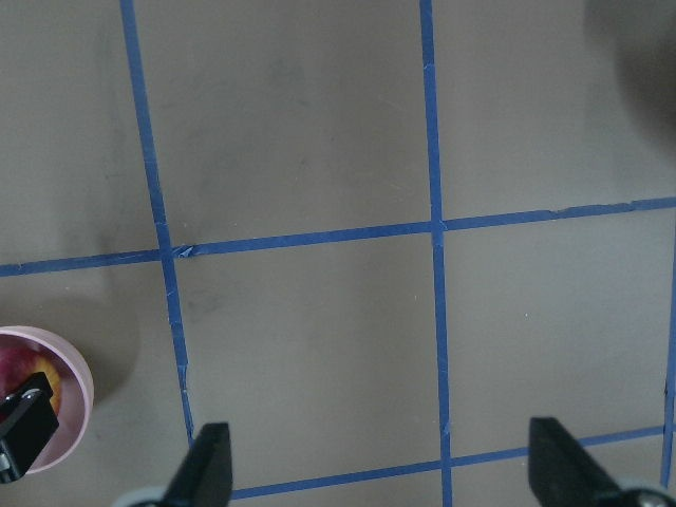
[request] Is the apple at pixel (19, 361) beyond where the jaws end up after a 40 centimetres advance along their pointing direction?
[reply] no
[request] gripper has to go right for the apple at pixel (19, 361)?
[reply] no
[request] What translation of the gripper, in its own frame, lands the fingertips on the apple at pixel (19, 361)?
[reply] left by 26.1 centimetres, then down by 4.7 centimetres, then forward by 21.0 centimetres
